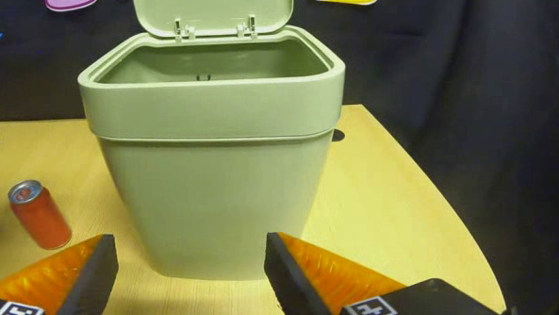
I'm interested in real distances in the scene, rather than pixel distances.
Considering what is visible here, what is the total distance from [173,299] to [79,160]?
0.397 m

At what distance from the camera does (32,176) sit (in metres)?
0.455

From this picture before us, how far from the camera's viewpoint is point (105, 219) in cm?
40.1

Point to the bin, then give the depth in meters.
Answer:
(212, 140), 0.196 meters

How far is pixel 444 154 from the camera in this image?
78.8 centimetres

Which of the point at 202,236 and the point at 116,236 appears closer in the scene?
the point at 202,236

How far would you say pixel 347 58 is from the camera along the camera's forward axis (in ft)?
2.050

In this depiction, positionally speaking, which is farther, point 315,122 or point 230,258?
point 230,258

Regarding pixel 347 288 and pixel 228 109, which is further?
pixel 228 109

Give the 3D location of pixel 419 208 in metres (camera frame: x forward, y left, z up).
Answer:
(0.449, -0.233, -0.099)

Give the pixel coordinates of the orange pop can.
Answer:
[38, 213]

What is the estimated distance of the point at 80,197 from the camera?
43.2cm

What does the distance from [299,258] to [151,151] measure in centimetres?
13.3

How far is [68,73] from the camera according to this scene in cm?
51.5

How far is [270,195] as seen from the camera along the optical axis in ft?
0.789

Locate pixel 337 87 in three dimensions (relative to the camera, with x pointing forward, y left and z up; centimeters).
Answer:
(19.3, -4.0, 5.0)

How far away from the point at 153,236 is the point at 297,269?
0.647 ft

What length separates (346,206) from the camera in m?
0.457

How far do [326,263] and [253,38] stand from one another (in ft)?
0.948
